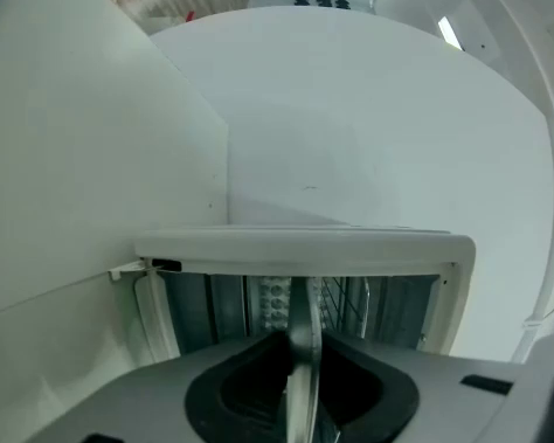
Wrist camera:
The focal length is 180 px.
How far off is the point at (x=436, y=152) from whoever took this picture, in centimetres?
From the lens, the point at (x=436, y=152) is about 30.5 cm away.
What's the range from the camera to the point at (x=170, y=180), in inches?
The camera is separated from the point at (x=170, y=180) by 7.3 in.
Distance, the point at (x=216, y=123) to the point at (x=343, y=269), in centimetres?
The estimated distance from the point at (x=343, y=269) to the point at (x=216, y=123) is 32.2 cm.
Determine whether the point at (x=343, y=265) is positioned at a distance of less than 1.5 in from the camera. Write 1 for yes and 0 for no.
0
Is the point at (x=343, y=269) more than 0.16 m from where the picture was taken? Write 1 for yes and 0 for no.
0
